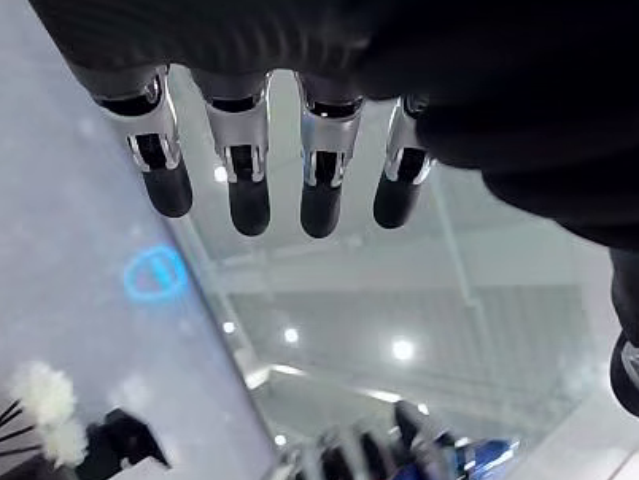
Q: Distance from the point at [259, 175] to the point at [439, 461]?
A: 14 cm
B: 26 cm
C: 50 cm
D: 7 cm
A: A
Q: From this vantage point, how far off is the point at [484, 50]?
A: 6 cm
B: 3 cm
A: A
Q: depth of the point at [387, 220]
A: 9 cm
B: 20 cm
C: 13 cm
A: B
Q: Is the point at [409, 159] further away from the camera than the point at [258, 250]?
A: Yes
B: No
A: B
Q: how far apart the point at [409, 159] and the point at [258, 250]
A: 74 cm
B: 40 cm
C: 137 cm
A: B
